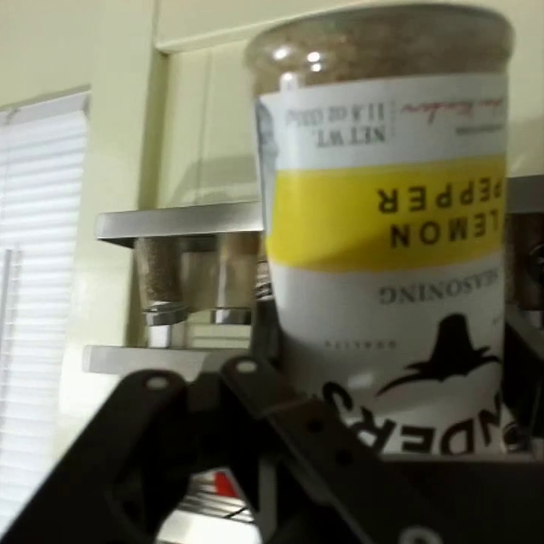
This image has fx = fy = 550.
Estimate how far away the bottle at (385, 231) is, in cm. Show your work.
True size ≈ 5.9 cm
Edge pixels: (264, 235), (504, 228)
Size in pixels = √((504 − 264)² + (235 − 228)²) = 240 px
Distance = focal length × true size / size in pixels = 550 × 5.9 / 240 = 13.5 cm
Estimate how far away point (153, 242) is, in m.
0.510
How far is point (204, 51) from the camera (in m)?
0.602
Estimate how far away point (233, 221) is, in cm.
45.4
